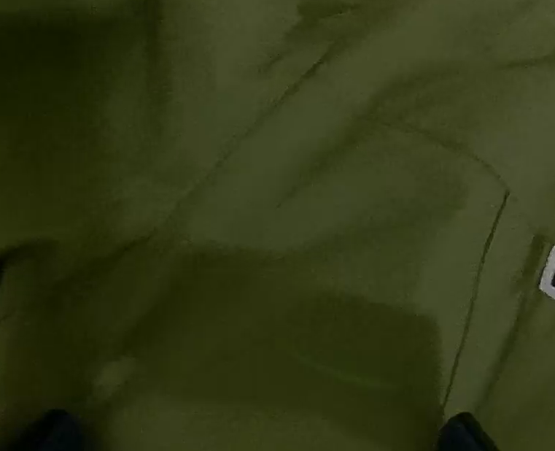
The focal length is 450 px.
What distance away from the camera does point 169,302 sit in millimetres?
113

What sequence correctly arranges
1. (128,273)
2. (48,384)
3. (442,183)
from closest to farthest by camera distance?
(48,384)
(128,273)
(442,183)

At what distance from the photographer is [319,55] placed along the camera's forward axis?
0.535ft

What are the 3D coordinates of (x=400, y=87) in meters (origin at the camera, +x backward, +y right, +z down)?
(-0.159, 0.046, -0.052)

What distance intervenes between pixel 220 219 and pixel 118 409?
0.058 m

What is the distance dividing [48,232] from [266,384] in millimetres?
68

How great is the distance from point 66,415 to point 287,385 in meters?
0.054

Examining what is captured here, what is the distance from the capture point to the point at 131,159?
4.85 inches

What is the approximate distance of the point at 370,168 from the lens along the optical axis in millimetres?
136

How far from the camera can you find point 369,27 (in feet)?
0.579

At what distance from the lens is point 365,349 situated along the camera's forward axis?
10.8 centimetres

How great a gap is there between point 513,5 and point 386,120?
14.7 centimetres

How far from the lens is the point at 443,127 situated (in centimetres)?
15.0

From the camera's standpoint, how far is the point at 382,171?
136 mm

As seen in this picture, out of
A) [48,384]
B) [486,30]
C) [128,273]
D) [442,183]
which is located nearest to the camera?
[48,384]

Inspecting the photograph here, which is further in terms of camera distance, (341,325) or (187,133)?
(187,133)

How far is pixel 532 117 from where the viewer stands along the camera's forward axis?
0.531 ft

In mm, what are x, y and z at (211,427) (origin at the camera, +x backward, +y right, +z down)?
(-97, -15, 47)

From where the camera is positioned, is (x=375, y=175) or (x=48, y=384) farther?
(x=375, y=175)

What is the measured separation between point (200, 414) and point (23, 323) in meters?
0.051

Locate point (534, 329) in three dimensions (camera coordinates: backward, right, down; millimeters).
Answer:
(-114, 76, 28)

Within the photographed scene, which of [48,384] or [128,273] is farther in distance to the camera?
[128,273]
